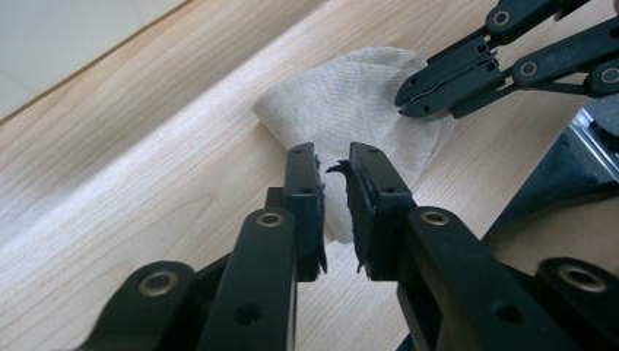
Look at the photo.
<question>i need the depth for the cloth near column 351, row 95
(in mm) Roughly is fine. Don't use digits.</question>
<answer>one hundred fifty-two millimetres</answer>
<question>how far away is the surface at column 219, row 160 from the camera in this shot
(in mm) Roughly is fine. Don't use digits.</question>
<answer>one hundred sixty-two millimetres</answer>
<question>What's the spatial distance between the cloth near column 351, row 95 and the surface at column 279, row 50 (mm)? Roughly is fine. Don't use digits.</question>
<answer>fifty-six millimetres</answer>
